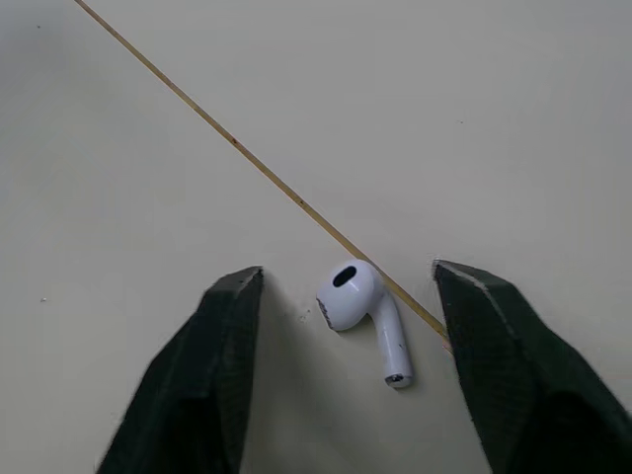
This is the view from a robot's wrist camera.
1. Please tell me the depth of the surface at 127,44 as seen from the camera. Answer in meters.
around 0.183 m
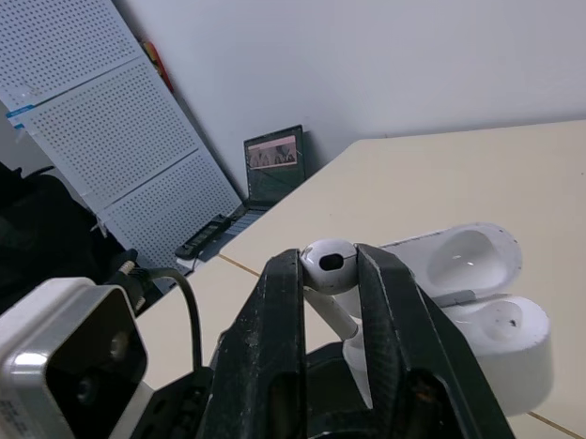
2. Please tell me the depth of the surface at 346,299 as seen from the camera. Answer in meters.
around 0.106 m
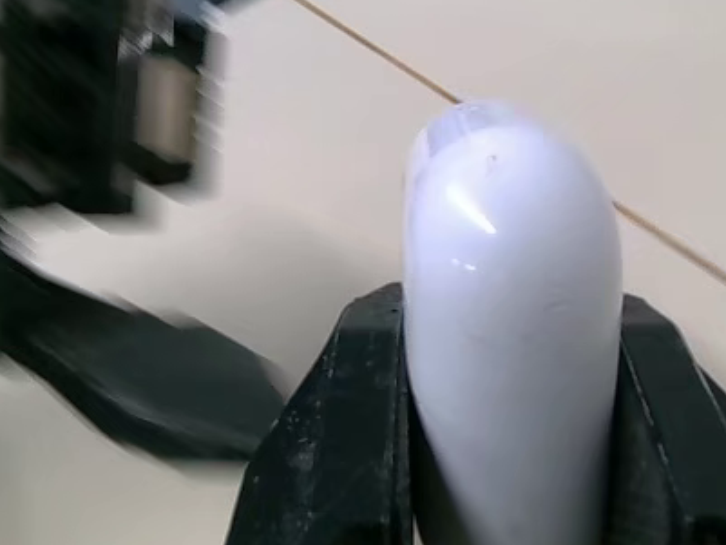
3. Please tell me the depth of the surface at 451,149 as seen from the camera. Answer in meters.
around 0.070 m
